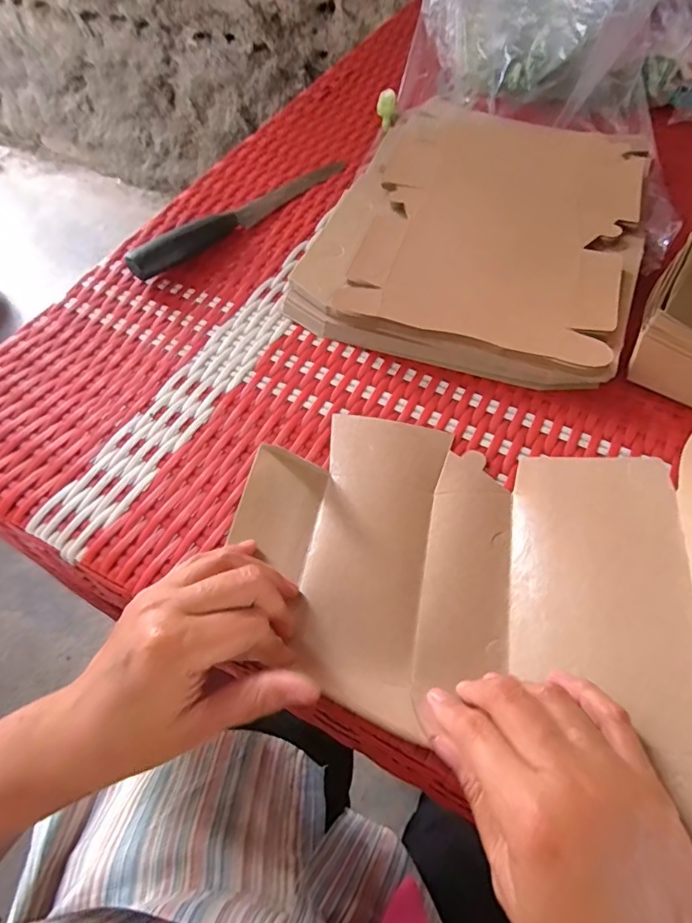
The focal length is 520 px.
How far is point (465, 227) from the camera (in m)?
0.434
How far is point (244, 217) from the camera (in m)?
0.464
